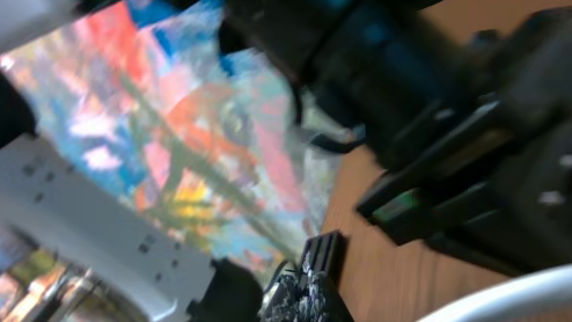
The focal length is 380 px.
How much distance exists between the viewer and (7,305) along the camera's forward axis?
1.900 m

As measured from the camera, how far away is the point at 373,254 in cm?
48.5

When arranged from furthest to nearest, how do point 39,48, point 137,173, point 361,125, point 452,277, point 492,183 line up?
point 137,173 > point 39,48 > point 452,277 > point 361,125 > point 492,183

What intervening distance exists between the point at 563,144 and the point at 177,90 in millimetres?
939

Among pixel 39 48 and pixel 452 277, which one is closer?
pixel 452 277

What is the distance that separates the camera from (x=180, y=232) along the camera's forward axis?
136.0 cm

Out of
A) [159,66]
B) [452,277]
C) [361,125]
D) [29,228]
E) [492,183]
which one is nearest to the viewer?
[492,183]

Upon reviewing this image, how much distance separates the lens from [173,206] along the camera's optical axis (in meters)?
1.284

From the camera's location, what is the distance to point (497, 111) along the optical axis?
10.4cm

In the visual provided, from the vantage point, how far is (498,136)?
0.108 metres

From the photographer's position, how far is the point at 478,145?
0.367 ft

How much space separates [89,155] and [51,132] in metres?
0.136

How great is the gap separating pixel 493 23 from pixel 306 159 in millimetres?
515

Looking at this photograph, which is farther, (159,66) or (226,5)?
(159,66)

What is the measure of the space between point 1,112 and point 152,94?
2.445ft

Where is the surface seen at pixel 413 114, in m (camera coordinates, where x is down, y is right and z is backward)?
(-0.016, 0.044, -0.129)

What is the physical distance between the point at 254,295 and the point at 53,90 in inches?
40.35

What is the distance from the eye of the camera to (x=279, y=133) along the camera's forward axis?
3.148 ft

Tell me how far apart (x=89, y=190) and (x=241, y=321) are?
0.182m

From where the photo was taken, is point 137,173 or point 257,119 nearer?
point 257,119

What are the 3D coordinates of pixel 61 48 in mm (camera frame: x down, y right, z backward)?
(-292, -580, -994)

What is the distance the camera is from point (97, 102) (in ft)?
3.560

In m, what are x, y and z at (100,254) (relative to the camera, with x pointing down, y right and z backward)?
(0.074, -0.147, -0.299)
